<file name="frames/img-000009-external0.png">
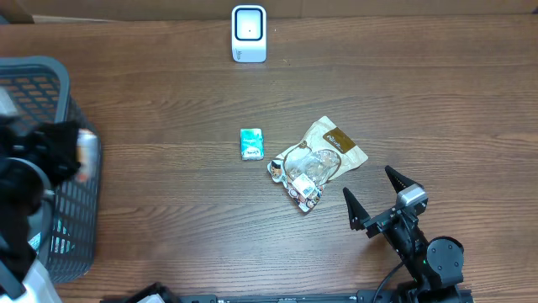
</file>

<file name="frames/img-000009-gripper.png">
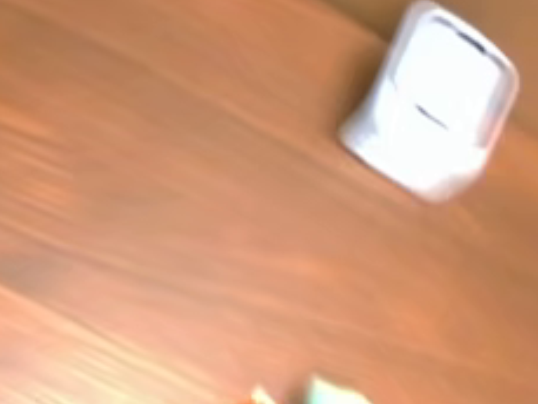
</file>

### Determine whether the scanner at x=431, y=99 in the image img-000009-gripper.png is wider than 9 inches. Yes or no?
No

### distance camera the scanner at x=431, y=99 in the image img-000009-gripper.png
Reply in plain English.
In camera coordinates, the scanner at x=431, y=99 in the image img-000009-gripper.png has a depth of 24.8 inches.

